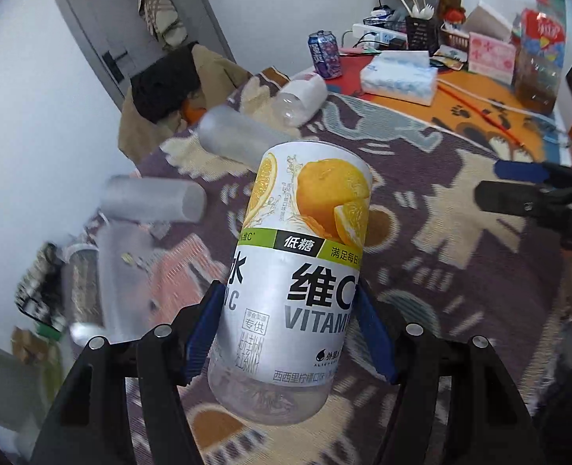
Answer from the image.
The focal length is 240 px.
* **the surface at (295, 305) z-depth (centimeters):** 8.8
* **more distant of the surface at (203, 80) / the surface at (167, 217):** surface at (203, 80)
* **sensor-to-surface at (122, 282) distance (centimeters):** 24.0
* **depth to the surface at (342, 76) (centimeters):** 46.5
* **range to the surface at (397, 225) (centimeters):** 23.9
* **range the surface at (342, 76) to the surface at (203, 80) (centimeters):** 51.3
